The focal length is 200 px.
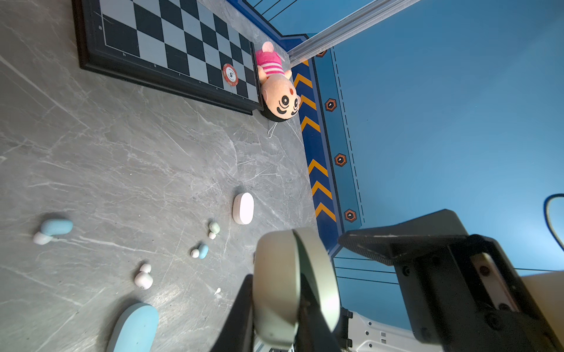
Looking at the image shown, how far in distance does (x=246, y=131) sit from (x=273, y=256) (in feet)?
1.37

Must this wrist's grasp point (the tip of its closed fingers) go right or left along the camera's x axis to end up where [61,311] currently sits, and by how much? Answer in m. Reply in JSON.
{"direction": "left", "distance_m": 0.210}

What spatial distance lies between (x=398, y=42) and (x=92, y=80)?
770mm

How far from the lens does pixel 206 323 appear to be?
12.50 inches

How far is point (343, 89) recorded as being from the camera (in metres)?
0.72

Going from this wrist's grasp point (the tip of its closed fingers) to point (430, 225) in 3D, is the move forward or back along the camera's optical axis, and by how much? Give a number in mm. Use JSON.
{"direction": "forward", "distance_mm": 39}

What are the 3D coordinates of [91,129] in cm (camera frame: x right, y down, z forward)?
(-21.7, -4.7, 23.4)

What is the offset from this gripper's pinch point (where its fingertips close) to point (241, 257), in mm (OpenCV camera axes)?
(-66, 110, 306)

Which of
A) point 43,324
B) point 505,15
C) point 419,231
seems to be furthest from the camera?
point 505,15

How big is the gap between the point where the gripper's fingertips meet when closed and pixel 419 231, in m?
0.10

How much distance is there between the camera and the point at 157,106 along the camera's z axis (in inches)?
11.97

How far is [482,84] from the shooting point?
53.2 centimetres

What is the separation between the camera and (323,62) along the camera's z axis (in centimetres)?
74.5

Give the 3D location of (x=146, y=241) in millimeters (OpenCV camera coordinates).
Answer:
(-172, 87, 264)

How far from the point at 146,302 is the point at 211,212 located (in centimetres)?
14.6

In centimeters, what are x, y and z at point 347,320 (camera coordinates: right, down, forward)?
(15.7, 29.8, 42.5)

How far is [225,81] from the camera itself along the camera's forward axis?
1.247 feet

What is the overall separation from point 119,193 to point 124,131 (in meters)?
0.08

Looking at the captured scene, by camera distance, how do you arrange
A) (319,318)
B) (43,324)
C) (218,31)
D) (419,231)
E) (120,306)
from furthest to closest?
(218,31) > (120,306) > (43,324) > (419,231) > (319,318)

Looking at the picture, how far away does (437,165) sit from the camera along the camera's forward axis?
592 mm

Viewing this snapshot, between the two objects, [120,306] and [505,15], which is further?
[505,15]

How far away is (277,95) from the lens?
1.568ft

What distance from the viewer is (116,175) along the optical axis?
247mm

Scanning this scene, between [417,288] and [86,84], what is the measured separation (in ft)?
1.28

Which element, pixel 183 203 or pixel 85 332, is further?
pixel 183 203

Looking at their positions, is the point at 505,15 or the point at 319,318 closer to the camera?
the point at 319,318

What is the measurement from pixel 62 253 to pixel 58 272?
0.02 metres
